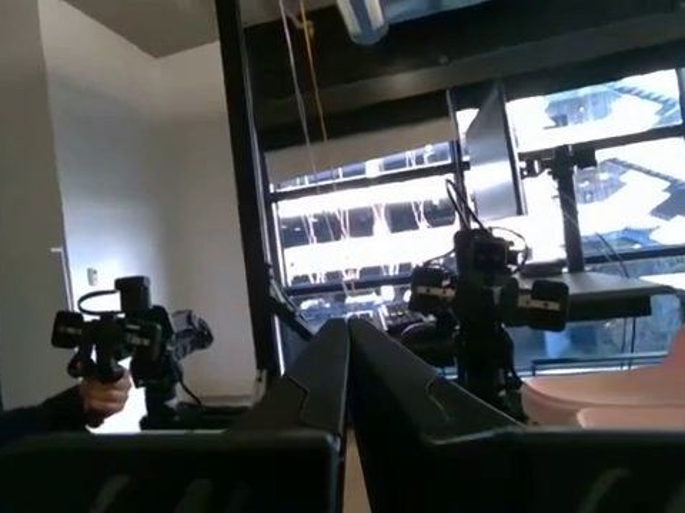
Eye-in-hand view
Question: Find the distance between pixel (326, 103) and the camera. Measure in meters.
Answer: Approximately 3.47 m.

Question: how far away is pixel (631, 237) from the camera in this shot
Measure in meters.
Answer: 3.46 m.

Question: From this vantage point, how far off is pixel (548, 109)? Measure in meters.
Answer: Looks like 3.53 m.

